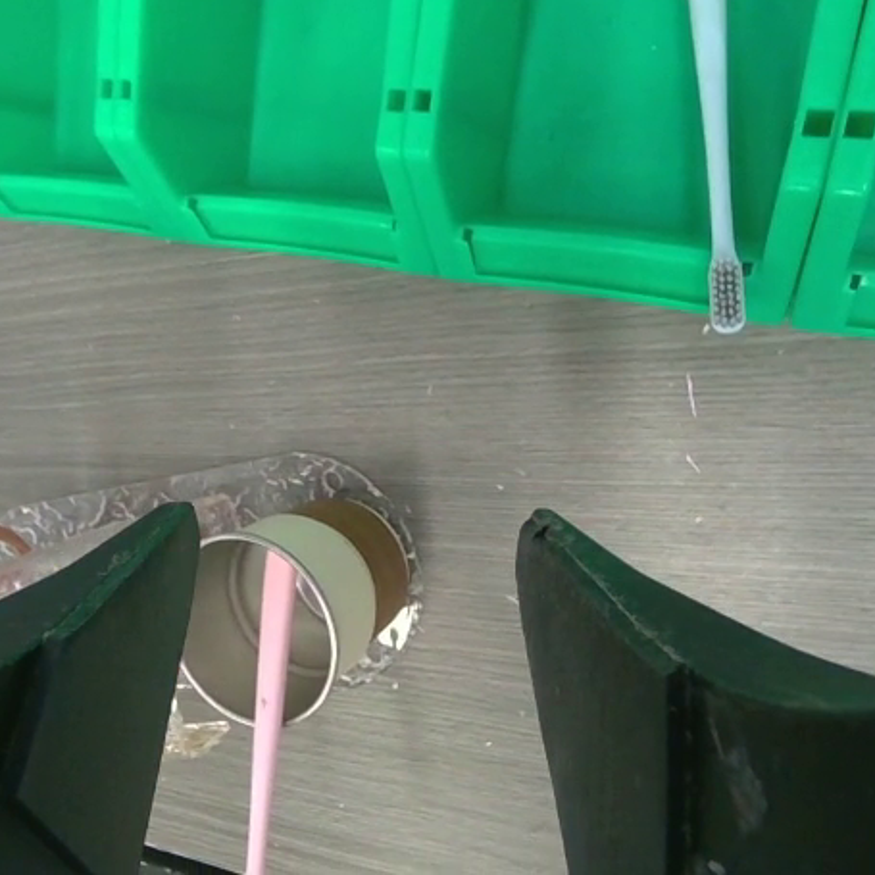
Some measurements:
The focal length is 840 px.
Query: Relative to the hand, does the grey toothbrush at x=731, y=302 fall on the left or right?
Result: right
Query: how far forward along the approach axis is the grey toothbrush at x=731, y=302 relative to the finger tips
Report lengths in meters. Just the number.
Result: 0.104
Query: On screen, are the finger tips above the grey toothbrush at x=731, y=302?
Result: no
